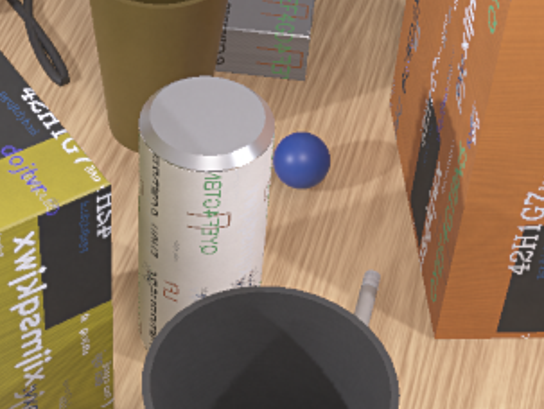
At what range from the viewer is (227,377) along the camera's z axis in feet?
1.951

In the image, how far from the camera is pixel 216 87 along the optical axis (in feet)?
1.986

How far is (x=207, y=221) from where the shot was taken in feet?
1.966

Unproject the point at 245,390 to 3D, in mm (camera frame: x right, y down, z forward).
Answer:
(-11, 73, 602)

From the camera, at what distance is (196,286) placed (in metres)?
0.627

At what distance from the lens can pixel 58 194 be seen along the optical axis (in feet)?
1.735

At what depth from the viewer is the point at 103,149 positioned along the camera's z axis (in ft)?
2.515

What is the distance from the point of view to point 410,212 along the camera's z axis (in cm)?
74.9

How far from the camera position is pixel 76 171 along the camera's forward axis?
0.537 m

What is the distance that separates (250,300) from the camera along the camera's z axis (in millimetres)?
572
